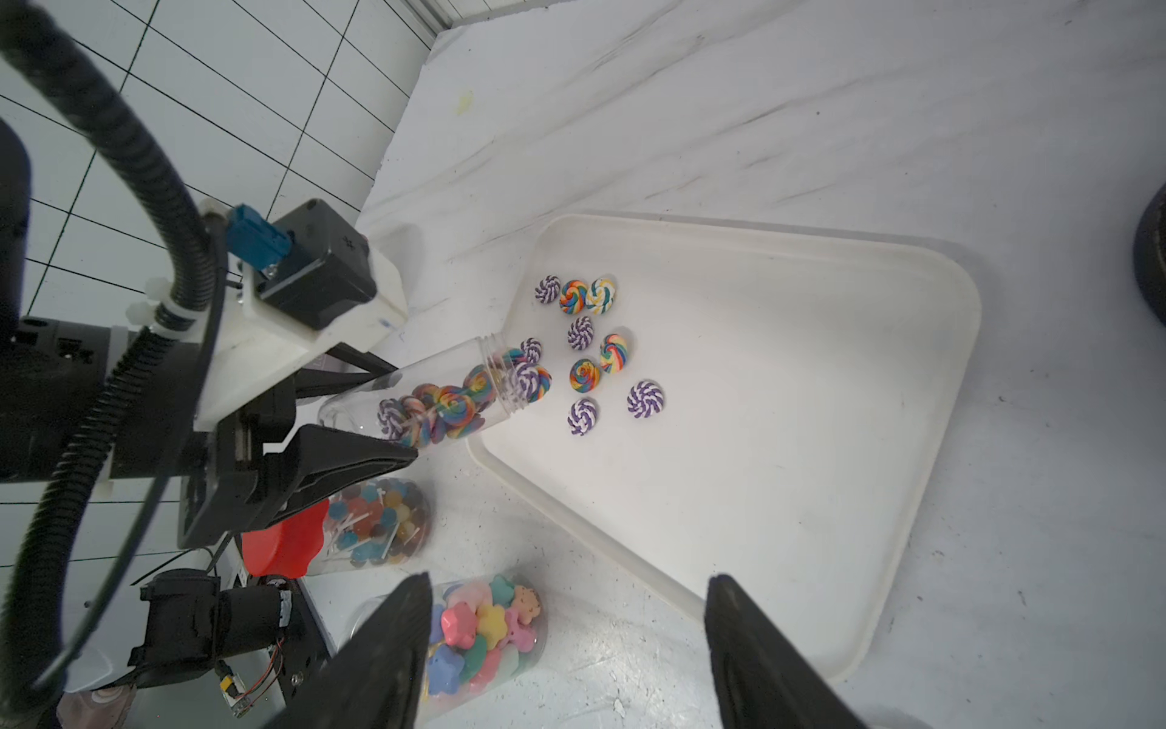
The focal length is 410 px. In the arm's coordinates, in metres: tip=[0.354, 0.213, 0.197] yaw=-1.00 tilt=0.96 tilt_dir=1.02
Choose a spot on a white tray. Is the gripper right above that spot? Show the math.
White tray: pixel (789, 443)
Where the gripper would land: (730, 560)
Error right in the image ≈ 0.041 m
Error up in the image ≈ 0.060 m
Image right, in the arm's axes = (cos(yaw), sin(yaw)) = (cos(-1.00), sin(-1.00)) = (0.540, -0.841)
Image up, in the arm's axes = (-sin(yaw), cos(yaw)) = (0.841, 0.540)
Move = error right * image right + error up * image up = 0.041 * (0.540, -0.841) + 0.060 * (0.841, 0.540) = (0.073, -0.002) m
Target = tip + move = (0.354, 0.213) + (0.073, -0.002) = (0.427, 0.211) m
Length of the move = sqrt(0.073^2 + (-0.002)^2) = 0.073 m
Lined up (within 0.02 m)? 0.073 >= 0.02, so no
